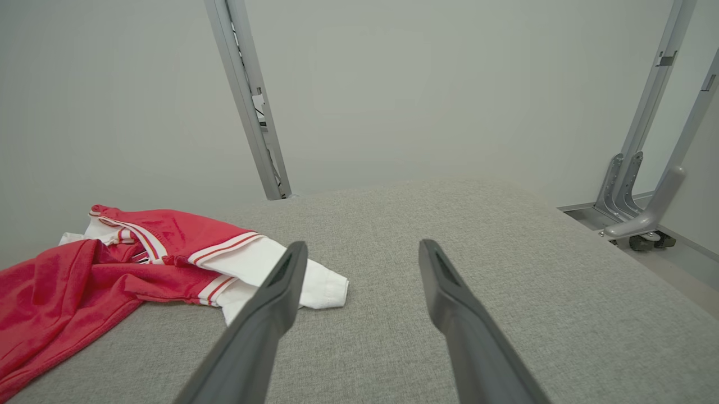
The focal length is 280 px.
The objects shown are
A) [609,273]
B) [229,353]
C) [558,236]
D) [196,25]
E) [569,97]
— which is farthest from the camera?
[569,97]

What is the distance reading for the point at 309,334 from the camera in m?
0.21

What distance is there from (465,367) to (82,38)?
0.77m

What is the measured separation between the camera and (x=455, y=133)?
67.8 cm

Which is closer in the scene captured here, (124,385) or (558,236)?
(124,385)

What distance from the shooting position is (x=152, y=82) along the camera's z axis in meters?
0.54

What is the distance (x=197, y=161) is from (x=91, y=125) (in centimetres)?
21.4

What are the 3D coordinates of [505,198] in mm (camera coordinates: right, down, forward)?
(199, -2, 369)

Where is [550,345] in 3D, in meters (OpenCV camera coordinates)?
(0.134, 0.101, 0.185)

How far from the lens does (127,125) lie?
0.57 meters

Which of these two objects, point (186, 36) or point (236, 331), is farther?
point (186, 36)

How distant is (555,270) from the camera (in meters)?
0.25

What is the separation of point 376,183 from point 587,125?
1.922ft

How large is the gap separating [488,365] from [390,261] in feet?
0.69

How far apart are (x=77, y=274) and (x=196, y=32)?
482mm

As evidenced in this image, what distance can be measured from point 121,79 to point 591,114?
1.09 metres

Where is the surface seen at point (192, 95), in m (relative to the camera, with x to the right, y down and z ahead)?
(-0.341, -0.216, 0.564)

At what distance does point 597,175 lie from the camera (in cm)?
79.5

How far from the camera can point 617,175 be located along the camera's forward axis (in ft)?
2.62

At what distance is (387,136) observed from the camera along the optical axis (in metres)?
0.66

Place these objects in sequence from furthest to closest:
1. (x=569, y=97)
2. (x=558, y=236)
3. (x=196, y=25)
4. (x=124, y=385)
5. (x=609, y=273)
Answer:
(x=569, y=97)
(x=196, y=25)
(x=558, y=236)
(x=609, y=273)
(x=124, y=385)

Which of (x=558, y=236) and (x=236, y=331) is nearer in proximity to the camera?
(x=236, y=331)

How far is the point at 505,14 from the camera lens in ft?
1.88
